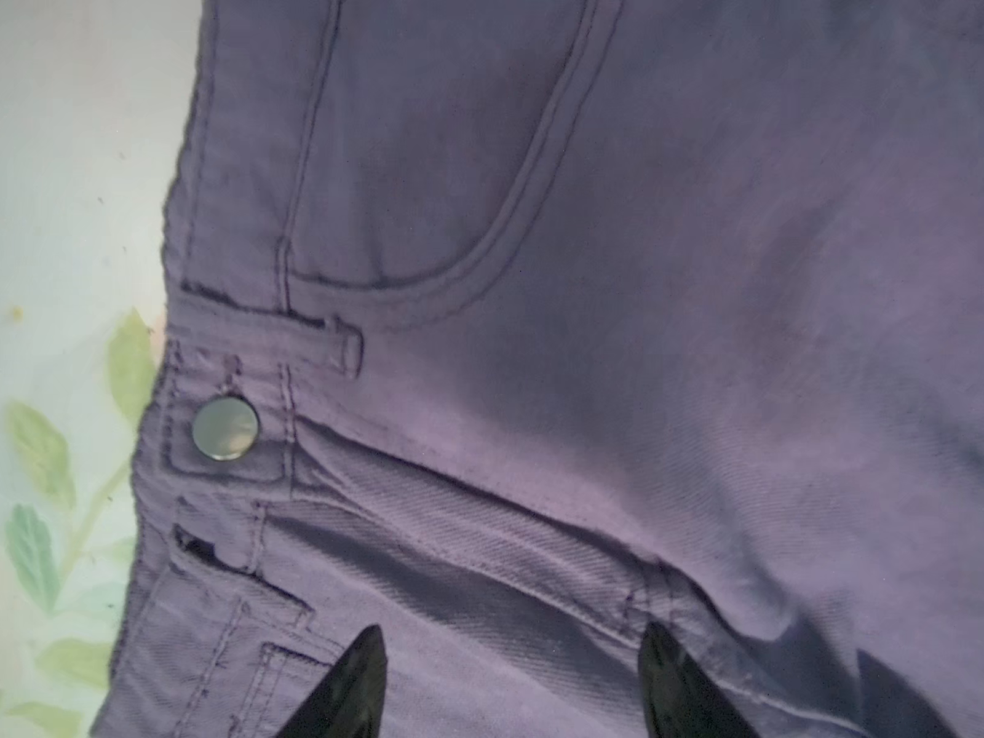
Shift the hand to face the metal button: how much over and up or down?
Go 94 mm left and 18 mm up.

